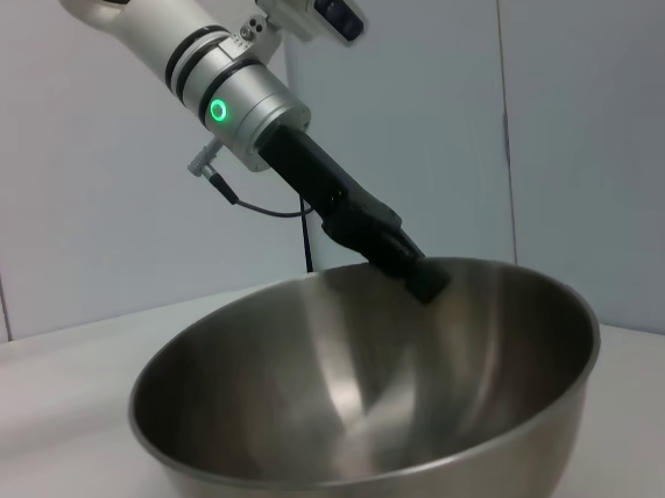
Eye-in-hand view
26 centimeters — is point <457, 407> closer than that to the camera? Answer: No
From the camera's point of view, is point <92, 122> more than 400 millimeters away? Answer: Yes
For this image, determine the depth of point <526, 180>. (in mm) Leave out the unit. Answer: 688
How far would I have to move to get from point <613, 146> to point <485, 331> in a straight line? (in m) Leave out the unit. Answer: 0.277
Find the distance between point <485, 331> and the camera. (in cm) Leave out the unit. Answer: 41.4
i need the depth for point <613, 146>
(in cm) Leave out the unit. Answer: 60.2
